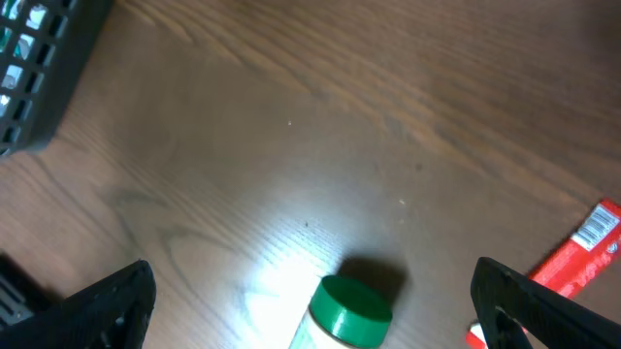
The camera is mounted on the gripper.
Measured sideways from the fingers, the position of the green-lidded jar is 1 inch right.
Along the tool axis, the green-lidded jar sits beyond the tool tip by 4 inches.
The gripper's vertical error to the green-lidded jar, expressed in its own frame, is 5 inches down.
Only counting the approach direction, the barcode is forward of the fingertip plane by 5 inches.
